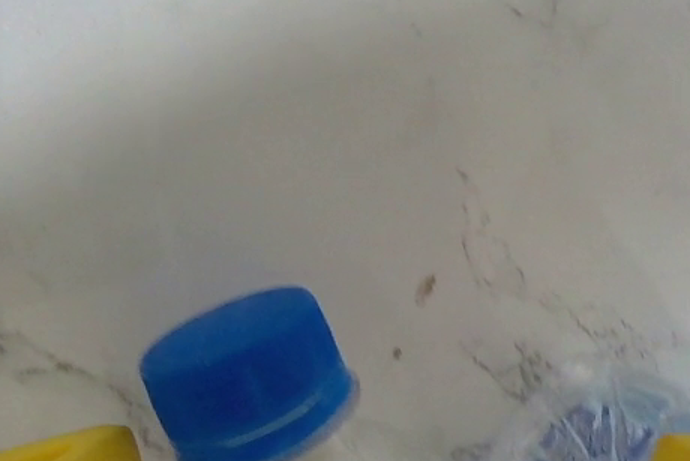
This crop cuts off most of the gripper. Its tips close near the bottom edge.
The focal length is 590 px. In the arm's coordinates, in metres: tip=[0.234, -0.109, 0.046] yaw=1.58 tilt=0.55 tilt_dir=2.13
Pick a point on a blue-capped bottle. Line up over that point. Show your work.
Blue-capped bottle: pixel (252, 391)
Spot straight below the gripper: (336, 396)
Gap right in the picture ≈ -0.017 m
Gap up in the picture ≈ 0.006 m
Picture right, in the arm's axes = (cos(yaw), sin(yaw)) = (cos(1.58), sin(1.58)) = (-0.009, 1.000)
Picture up, in the arm's axes = (-sin(yaw), cos(yaw)) = (-1.000, -0.009)
Move = gap right × picture right + gap up × picture up = -0.017 × (-0.009, 1.000) + 0.006 × (-1.000, -0.009) = (-0.006, -0.017) m
Target = tip + move = (0.234, -0.109) + (-0.006, -0.017) = (0.228, -0.126) m
Distance to move = √((-0.006)² + (-0.017)²) = 0.018 m
Lined up already (within 0.02 m)? 0.018 < 0.02, so yes
